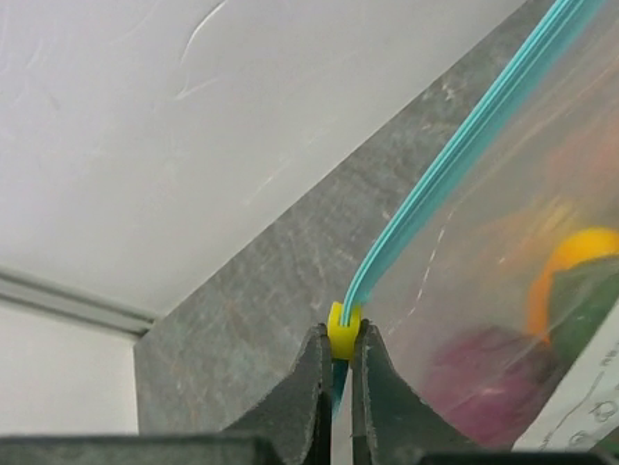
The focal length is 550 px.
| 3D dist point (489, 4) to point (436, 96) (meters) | 0.094 |
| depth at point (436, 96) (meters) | 0.481 |
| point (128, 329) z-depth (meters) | 0.685 |
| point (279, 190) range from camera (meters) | 0.608 |
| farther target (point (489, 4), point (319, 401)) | point (489, 4) |
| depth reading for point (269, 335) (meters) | 0.511 |
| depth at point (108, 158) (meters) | 0.533 |
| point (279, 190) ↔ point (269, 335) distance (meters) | 0.172 |
